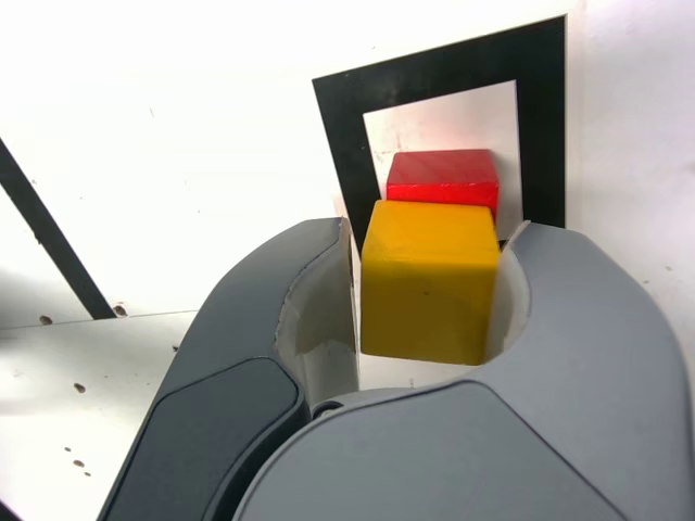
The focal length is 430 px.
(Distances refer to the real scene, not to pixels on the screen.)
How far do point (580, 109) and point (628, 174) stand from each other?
36mm

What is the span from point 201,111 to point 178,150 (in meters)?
0.02

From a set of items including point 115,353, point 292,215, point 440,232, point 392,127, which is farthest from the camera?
point 115,353

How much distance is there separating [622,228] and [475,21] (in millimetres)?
110

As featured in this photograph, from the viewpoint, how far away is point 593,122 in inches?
6.55

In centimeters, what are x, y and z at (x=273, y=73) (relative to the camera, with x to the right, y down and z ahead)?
(-3.0, -8.0, 17.8)

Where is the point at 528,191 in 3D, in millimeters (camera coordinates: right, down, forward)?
(81, -31, 185)

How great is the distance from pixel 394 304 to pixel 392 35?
108mm

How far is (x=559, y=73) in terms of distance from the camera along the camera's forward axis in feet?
0.52

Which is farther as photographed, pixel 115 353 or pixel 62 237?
pixel 115 353

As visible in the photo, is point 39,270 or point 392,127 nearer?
point 392,127

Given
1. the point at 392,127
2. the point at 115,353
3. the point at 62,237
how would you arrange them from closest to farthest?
the point at 392,127 → the point at 62,237 → the point at 115,353

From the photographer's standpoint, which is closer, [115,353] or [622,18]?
[622,18]

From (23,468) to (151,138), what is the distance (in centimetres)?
40.6

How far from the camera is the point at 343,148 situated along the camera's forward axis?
0.19 metres

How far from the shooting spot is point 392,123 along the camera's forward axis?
18.0 cm

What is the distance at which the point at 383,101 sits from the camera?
177 mm

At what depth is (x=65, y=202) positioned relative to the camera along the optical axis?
0.765ft

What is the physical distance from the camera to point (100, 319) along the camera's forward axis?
0.28 meters

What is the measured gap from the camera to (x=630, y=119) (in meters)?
0.16

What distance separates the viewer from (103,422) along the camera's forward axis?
0.34 meters

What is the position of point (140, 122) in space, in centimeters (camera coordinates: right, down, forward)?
(-9.7, -6.6, 20.0)

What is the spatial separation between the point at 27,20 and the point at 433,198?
0.635ft
